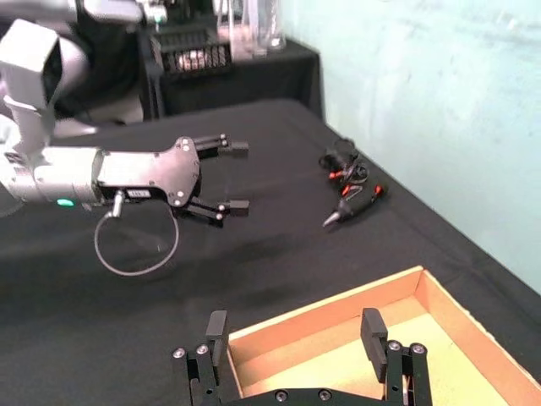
Where along the depth axis is point (177, 87), counting from the camera (mm)? A rough figure will do. Reply in plain English. It's roughly 1030 millimetres from the lens.
What distance is point (197, 73) from the camera at (mm)? A rough figure will do. Reply in plain English. Looks like 1014 millimetres.
From the camera, how far is point (464, 211) (mm)? A rough figure will do. Reply in plain English. I'd say 752 millimetres.
